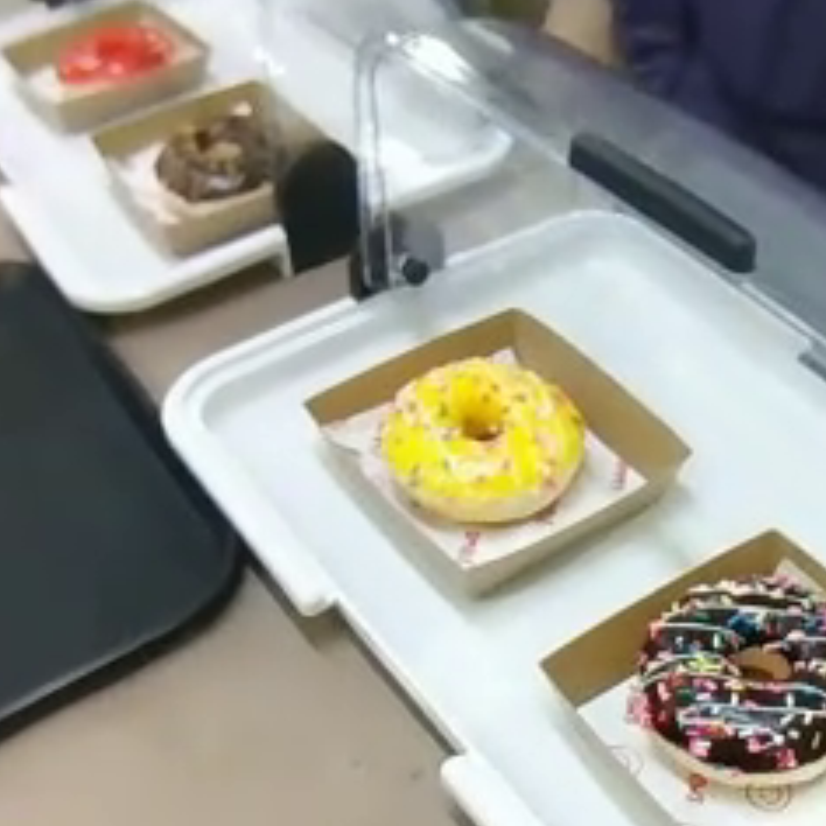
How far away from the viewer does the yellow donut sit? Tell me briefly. Somewhere near 60.0cm.
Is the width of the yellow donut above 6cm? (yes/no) Yes
